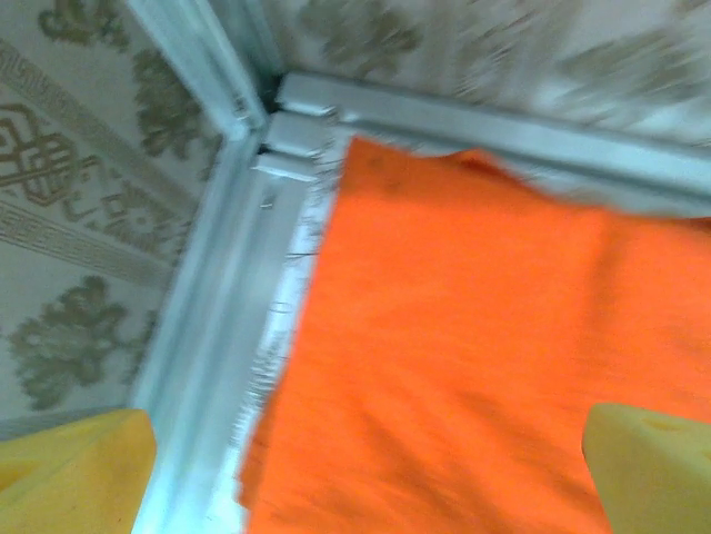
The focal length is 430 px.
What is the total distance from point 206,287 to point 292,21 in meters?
0.163

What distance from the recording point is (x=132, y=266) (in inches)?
9.72

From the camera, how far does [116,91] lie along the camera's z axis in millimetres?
203

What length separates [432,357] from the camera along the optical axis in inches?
7.66

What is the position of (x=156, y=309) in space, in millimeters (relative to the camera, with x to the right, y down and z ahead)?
(-129, 27, 274)

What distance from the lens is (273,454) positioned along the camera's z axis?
190 mm

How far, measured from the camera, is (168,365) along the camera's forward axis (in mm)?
263

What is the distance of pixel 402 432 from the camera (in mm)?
188

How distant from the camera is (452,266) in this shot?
200mm

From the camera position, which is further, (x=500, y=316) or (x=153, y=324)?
(x=153, y=324)

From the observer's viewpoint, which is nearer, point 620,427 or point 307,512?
point 620,427

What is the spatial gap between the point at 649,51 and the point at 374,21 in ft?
0.428

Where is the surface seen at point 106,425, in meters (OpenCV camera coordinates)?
(-0.048, 0.030, 0.081)

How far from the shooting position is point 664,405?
0.184 m

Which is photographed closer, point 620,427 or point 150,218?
point 620,427

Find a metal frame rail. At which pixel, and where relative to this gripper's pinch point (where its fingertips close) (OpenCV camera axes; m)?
[211,290], offset (-0.092, -0.020, 0.170)

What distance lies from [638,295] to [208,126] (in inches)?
10.28

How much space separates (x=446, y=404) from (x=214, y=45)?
0.217m
